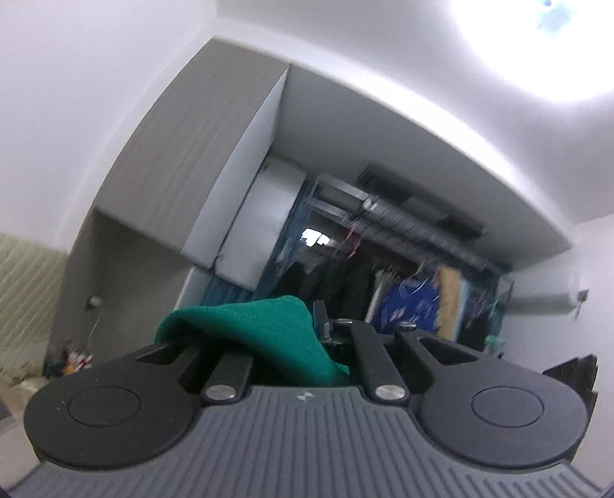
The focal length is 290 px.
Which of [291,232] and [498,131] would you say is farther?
[291,232]

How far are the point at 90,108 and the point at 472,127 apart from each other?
2.036 m

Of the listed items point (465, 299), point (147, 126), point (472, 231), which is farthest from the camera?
point (472, 231)

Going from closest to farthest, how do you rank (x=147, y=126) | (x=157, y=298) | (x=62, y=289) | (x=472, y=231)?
(x=62, y=289) → (x=147, y=126) → (x=157, y=298) → (x=472, y=231)

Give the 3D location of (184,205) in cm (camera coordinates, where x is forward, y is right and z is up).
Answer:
(106.8, -48.9, 13.8)

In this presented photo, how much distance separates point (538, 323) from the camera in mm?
1882

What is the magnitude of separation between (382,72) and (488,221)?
4.926ft

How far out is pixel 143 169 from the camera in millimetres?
1059

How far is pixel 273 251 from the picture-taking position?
7.445 ft

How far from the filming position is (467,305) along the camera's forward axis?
1.850 meters

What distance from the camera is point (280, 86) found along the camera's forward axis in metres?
1.390

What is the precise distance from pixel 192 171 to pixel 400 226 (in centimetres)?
147.7

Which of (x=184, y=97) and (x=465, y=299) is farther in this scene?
(x=465, y=299)

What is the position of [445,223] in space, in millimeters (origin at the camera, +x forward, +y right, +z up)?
(2279, 1189, 144)

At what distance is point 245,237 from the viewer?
7.353ft

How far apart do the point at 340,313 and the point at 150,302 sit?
3.210 ft

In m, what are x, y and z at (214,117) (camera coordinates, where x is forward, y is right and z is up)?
(1.168, -0.416, 0.556)

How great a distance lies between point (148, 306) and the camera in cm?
130.3

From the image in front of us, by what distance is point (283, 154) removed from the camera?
89.60 inches

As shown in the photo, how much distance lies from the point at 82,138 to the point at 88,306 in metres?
0.852

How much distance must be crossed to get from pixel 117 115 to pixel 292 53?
974 millimetres

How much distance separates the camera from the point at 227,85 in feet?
3.988
